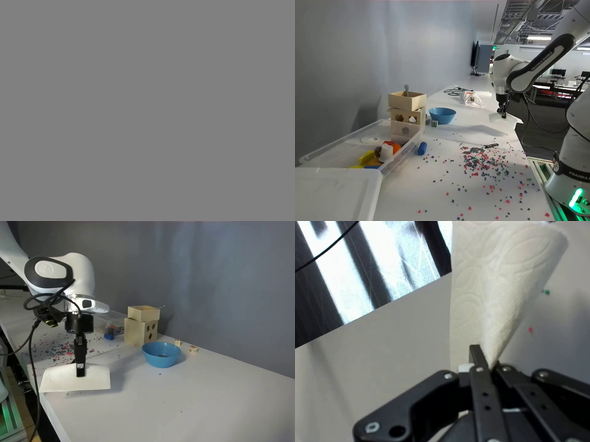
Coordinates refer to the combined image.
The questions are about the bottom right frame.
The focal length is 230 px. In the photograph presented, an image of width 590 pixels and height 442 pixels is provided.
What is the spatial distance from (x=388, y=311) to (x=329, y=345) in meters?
0.146

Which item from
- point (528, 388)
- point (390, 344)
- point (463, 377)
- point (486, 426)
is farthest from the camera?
point (390, 344)

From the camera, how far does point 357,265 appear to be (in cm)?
164.4

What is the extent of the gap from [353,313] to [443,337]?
1.649m

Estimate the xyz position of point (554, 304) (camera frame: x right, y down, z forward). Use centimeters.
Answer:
(10.7, -2.6, 21.8)

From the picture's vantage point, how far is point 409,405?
0.096 metres

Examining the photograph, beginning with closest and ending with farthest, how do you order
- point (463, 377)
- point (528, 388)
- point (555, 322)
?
point (528, 388)
point (463, 377)
point (555, 322)

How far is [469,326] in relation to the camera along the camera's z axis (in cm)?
16.7

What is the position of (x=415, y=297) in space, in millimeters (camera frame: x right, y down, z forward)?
(-34, -43, 284)

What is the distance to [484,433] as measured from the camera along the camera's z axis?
0.073 m

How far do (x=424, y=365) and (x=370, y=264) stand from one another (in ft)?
4.838

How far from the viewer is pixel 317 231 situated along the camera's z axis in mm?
1746

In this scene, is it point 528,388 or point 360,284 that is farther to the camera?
point 360,284

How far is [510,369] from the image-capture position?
12.8 cm

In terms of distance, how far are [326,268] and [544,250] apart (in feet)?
6.469

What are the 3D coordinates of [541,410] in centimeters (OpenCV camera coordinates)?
(3.8, 3.1, 8.7)

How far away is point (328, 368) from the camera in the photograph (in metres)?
0.395

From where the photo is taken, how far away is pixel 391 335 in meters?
0.314

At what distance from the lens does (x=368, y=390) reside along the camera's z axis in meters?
0.363

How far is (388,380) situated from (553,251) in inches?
11.06

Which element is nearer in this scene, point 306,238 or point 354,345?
point 354,345

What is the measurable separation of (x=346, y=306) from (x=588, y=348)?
1.817 metres

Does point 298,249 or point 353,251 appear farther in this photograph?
point 298,249
